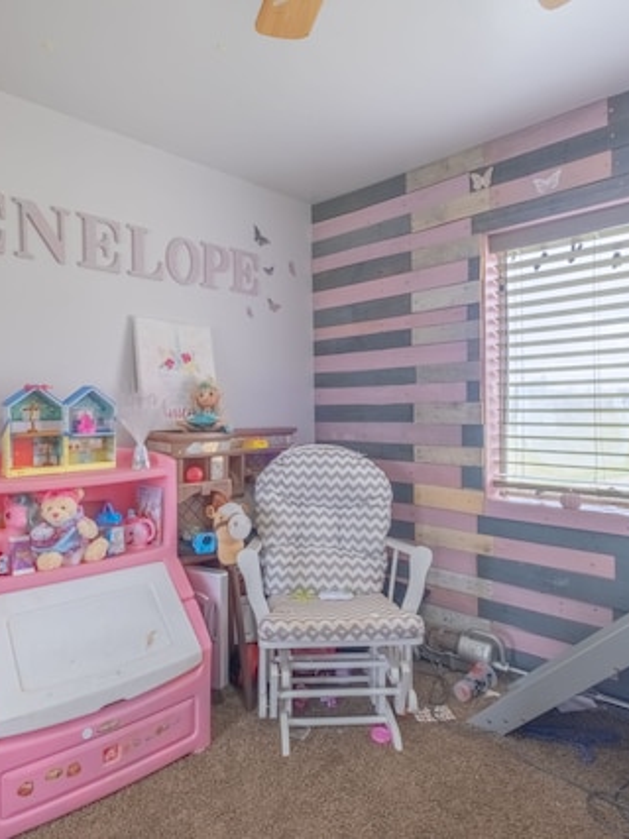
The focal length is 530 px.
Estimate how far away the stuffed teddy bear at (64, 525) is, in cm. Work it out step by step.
Edge pixels: (58, 490), (73, 565)
Physical span: about 28.1 cm
Span in the image = sqrt((73 - 58)^2 + (565 - 490)^2) = 76 px
Distance = focal length * physical span / span in the image = 530 * 28.1 / 76 = 196.0 cm
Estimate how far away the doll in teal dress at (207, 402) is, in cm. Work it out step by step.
Edge pixels: (204, 379), (204, 432)
Physical span: about 25.6 cm
Span in the image = 432 - 379 = 53 px
Distance = focal length * physical span / span in the image = 530 * 25.6 / 53 = 256.0 cm
